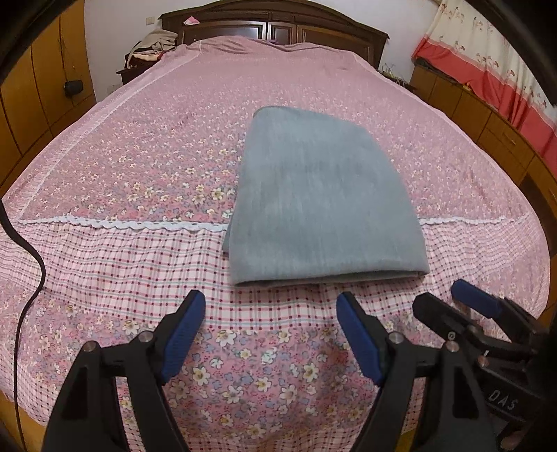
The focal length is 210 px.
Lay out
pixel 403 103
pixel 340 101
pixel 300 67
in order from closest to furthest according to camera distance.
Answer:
pixel 340 101 < pixel 403 103 < pixel 300 67

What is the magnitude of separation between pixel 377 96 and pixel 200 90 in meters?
0.552

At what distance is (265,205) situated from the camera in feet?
0.534

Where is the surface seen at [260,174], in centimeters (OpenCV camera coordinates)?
(-0.7, -5.5, 17.8)

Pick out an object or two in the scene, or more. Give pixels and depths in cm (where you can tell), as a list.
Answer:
- dark wooden headboard (274, 24)
- pink floral bedspread (139, 167): 22.7 cm
- grey-blue pants (320, 198): 16.8 cm
- black cable (42, 271)
- red-and-cream curtain (487, 70)

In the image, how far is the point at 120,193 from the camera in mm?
204

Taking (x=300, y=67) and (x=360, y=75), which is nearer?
(x=300, y=67)

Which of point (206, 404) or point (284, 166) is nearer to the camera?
point (206, 404)

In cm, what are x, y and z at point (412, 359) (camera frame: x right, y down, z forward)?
(5.2, 4.4, 5.6)

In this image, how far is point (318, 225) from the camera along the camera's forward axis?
0.155 metres

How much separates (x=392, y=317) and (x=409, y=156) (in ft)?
0.913

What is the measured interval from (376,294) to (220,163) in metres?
0.218

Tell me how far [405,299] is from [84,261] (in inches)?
12.37

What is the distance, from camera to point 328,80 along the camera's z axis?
21.78 inches

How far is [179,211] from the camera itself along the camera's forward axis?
0.199 meters

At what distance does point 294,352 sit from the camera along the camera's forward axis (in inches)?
5.53

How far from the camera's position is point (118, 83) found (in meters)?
1.375

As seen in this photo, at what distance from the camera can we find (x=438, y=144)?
365mm
